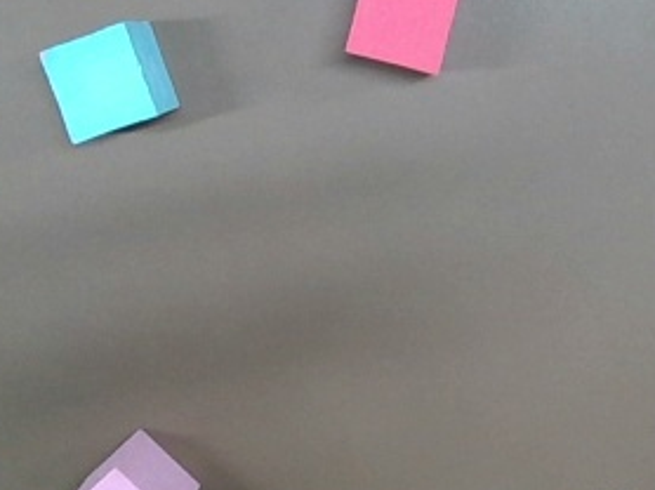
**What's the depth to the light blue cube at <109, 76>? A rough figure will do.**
The light blue cube at <109, 76> sits about 0.56 metres away.

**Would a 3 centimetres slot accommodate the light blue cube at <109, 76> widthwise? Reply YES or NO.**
NO

